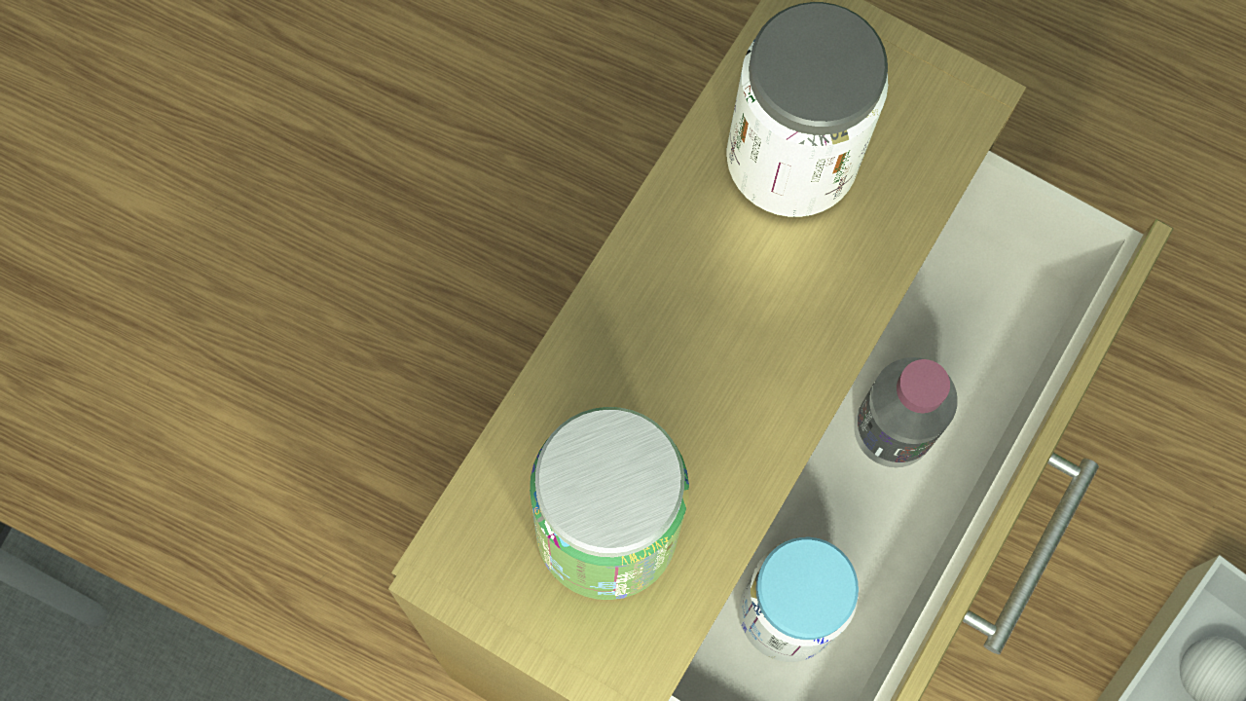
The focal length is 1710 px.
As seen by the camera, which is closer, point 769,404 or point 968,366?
point 769,404

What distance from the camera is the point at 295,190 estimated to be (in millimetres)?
1494

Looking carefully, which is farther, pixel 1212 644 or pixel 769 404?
pixel 1212 644

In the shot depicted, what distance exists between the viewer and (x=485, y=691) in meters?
1.277

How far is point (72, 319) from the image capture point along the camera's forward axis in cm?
145.6

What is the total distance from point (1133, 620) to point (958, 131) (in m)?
0.553

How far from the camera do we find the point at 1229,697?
4.371 feet

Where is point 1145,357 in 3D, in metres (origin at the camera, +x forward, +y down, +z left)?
(1.465, 0.006, -0.448)

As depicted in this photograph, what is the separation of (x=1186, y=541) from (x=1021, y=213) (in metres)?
0.450

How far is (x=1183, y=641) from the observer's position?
1.392 m

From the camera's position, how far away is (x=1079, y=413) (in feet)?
4.756

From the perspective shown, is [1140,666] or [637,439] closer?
[637,439]

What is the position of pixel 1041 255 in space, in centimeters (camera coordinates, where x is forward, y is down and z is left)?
(114.3, -6.4, -28.0)

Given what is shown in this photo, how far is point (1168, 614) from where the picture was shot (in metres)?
1.358

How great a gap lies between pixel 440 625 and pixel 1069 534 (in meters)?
0.655

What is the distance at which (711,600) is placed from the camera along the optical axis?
947 mm

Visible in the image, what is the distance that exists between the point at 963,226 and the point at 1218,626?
46.2 cm
